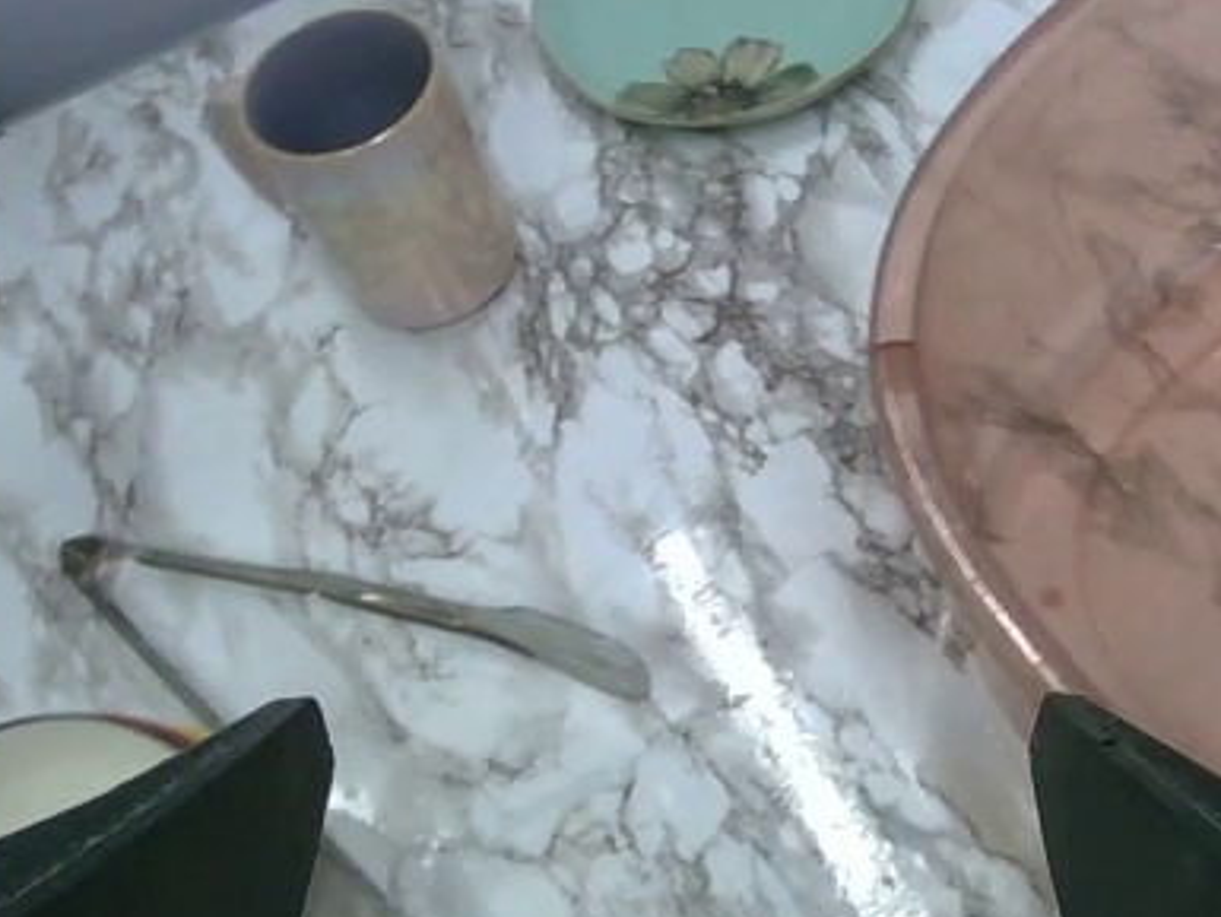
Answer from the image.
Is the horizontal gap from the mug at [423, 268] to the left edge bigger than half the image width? No
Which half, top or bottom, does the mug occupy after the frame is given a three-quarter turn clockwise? Bottom
